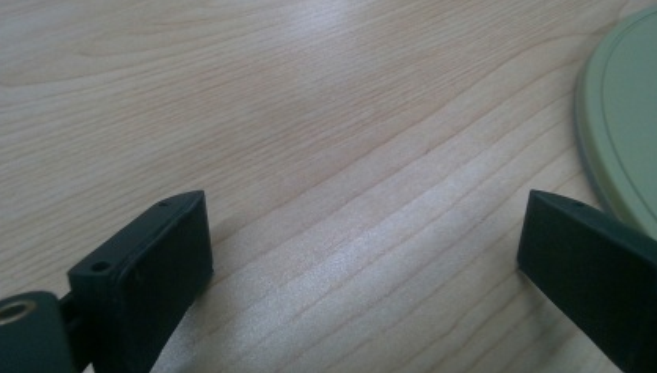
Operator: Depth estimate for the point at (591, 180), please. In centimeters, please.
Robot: 11.3
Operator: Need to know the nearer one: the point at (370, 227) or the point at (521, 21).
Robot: point at (370, 227)
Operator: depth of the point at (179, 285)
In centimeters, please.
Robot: 7.1
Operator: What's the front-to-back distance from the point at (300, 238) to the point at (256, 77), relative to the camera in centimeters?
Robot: 2.8
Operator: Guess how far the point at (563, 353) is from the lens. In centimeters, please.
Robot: 8.9
